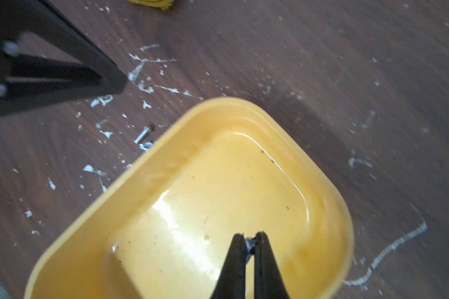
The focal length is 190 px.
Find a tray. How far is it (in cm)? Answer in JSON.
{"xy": [224, 177], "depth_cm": 21.0}
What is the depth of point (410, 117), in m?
0.20
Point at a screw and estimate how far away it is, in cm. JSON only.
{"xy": [146, 131], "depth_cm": 22.2}
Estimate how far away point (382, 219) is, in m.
0.19
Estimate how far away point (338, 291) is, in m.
0.19
